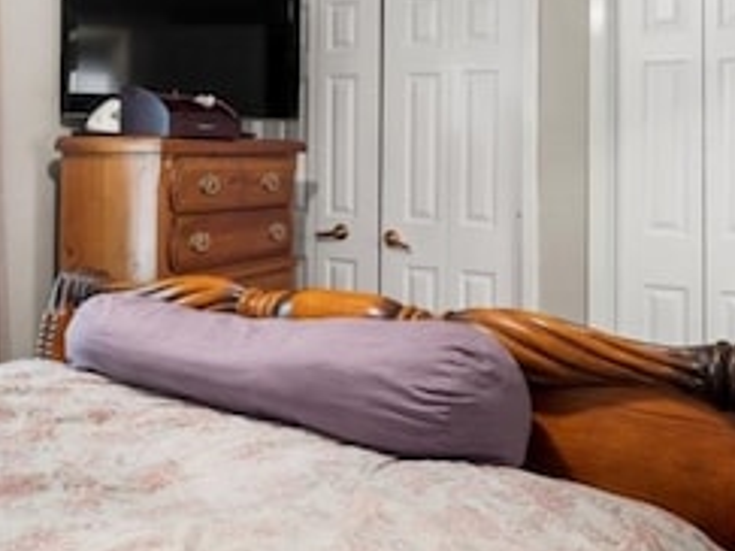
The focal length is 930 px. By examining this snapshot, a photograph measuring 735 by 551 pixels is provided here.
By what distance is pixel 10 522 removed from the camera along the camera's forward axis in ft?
4.28

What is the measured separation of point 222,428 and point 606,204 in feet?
7.17

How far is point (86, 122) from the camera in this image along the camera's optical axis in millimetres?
3289

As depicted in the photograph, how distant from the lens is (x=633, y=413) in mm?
1772

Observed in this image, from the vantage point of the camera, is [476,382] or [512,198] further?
[512,198]

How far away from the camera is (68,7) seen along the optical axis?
125 inches

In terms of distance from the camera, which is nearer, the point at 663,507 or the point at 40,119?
the point at 663,507

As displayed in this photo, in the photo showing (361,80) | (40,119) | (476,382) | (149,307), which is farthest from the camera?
(361,80)

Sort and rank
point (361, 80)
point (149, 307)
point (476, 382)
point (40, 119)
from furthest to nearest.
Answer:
point (361, 80)
point (40, 119)
point (149, 307)
point (476, 382)

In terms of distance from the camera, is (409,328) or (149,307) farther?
(149,307)

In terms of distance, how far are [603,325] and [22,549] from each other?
2710 mm

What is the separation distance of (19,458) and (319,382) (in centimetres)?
53

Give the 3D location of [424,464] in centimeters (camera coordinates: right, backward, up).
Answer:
(9, -161, -30)

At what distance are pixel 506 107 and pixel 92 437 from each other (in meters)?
2.50

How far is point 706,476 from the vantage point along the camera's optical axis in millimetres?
1713

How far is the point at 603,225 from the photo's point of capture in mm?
3534

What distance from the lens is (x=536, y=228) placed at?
3.64 metres

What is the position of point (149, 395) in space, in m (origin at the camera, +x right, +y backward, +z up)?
(-0.45, -1.93, -0.24)

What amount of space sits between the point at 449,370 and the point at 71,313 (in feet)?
3.69

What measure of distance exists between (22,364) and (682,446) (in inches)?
54.6

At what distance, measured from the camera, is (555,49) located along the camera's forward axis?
352 centimetres

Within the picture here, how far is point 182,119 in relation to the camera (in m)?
3.25

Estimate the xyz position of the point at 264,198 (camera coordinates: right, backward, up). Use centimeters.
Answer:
(-40, -355, 30)
